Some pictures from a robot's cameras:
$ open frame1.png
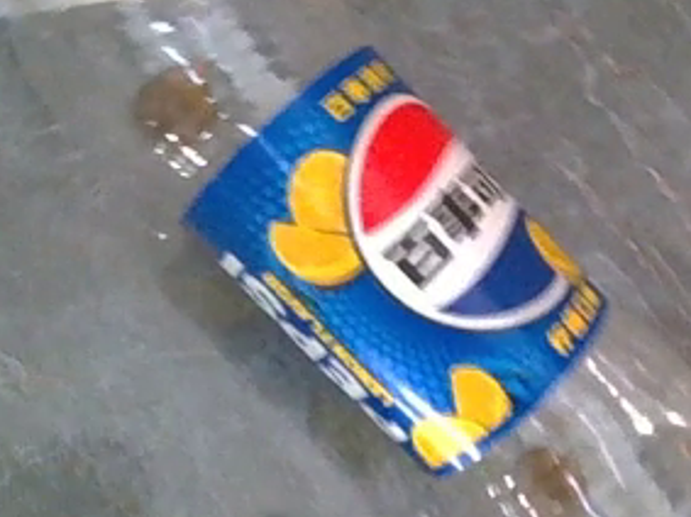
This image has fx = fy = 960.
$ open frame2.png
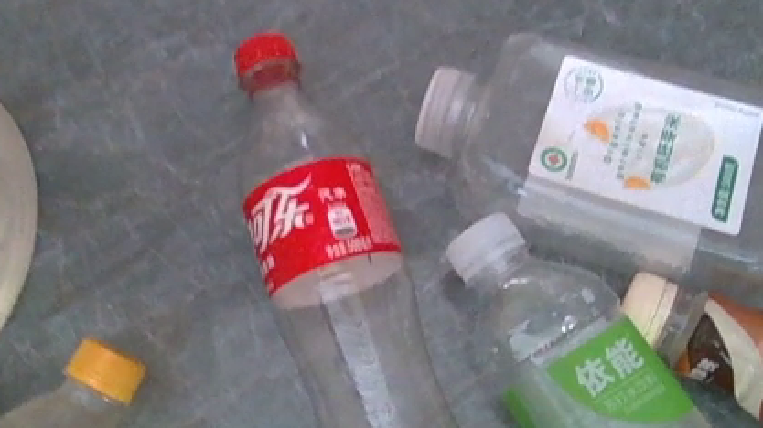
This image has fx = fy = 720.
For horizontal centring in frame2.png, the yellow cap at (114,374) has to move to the right.
